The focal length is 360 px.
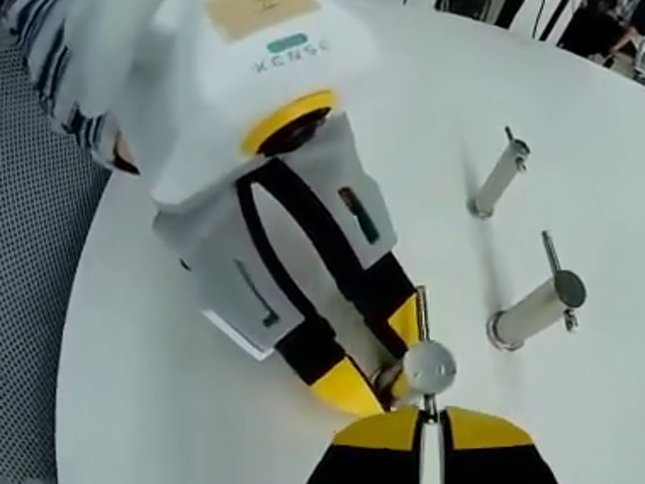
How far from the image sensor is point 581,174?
0.856 ft

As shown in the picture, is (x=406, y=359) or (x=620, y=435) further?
(x=620, y=435)

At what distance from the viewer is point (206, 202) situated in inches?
4.77

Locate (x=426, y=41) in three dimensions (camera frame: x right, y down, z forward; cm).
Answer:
(10.6, -23.0, 35.1)

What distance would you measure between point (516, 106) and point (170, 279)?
337 mm

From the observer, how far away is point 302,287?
196 mm

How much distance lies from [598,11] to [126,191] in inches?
99.75

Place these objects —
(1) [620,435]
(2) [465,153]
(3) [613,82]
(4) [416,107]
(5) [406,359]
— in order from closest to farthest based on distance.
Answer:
(5) [406,359] < (1) [620,435] < (2) [465,153] < (4) [416,107] < (3) [613,82]

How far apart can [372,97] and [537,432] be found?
0.276 m

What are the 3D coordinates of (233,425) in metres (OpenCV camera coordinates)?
(-0.049, 0.088, 0.157)

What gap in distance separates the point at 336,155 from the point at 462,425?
10.9cm

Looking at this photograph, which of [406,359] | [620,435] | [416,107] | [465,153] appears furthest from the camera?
[416,107]

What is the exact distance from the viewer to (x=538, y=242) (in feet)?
0.719

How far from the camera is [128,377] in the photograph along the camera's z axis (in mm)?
165

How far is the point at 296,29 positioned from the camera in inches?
2.57

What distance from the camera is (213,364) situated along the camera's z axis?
0.566ft

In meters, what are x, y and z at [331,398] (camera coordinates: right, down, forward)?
(0.001, 0.064, 0.138)

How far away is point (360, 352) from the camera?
179 mm

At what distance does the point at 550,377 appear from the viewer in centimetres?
16.9

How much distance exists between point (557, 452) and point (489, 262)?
12.9 centimetres

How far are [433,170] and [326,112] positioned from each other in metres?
0.180

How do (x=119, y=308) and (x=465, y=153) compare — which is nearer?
(x=119, y=308)

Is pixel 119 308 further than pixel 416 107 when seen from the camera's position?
No
